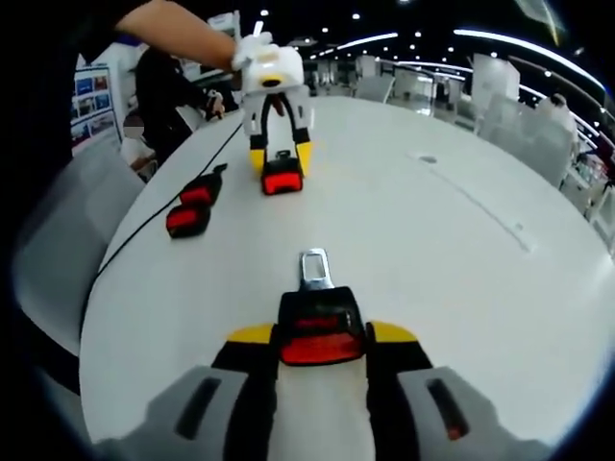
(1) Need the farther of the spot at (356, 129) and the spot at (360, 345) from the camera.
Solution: the spot at (356, 129)
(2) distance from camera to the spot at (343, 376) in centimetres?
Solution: 10.2 cm
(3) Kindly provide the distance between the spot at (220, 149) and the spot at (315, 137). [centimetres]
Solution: 24.4 cm
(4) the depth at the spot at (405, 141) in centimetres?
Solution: 41.5 cm
